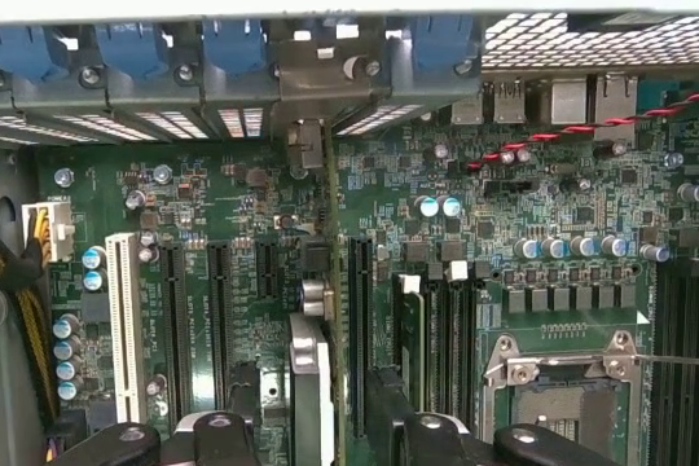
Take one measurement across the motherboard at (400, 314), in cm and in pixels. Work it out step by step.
Actual span ≈ 27.5 cm
Edges: (55, 347), (661, 290)
Span in pixels = √((661 − 55)² + (347 − 290)²) = 609 px
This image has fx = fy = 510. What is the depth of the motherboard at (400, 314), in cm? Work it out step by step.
Depth = focal length × actual span / span in pixels = 510 × 27.5 / 609 = 23.0 cm
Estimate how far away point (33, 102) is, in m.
0.110
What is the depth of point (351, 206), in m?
0.225
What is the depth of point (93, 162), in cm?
21.8
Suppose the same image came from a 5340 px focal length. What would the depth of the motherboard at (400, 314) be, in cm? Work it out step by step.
Depth = focal length × actual span / span in pixels = 5340 × 27.5 / 609 = 241.1 cm
